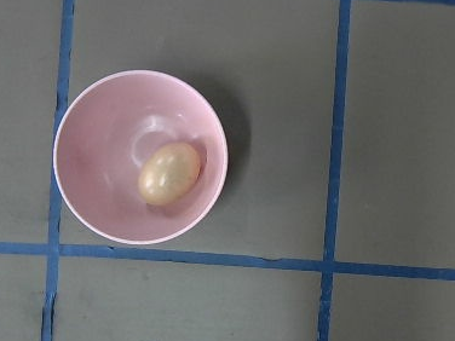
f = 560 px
est. length of the egg (cm) = 6
the egg physical width (cm) = 4
lens-to-egg distance (cm) = 45
the pink bowl - width (cm) = 13
the egg at (170, 172) / the pink bowl at (130, 113) distance (cm) = 6
